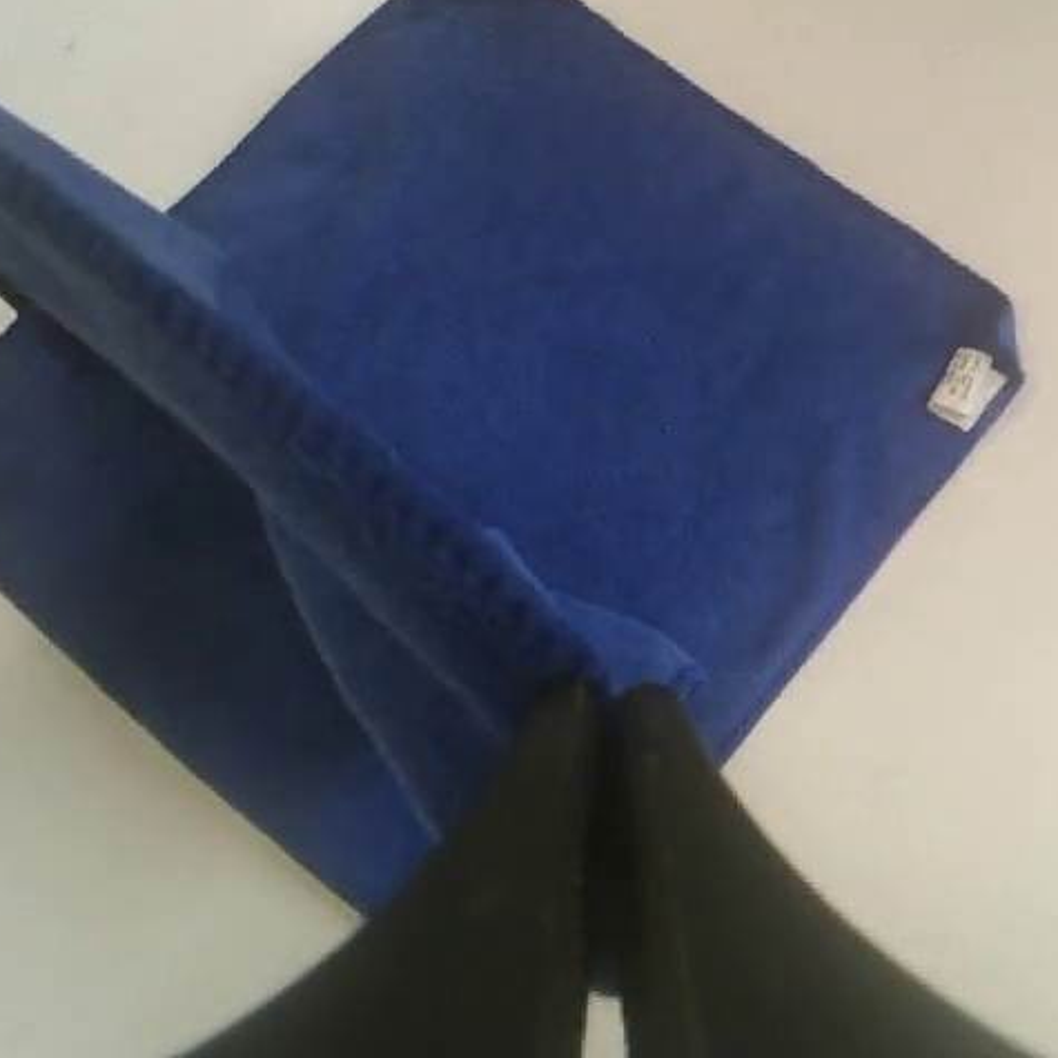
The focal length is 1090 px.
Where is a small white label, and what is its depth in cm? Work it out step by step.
Position in the image: (965, 386)
Edge pixels: (946, 420), (990, 353)
Apparent size = sqrt((990 - 946)^2 + (420 - 353)^2) = 80 px
Actual size ≈ 3.1 cm
Depth = focal length * actual size / apparent size = 1090 * 3.1 / 80 = 42.2 cm
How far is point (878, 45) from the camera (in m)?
0.447
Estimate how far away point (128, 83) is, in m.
0.433
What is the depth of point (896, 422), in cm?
39.7
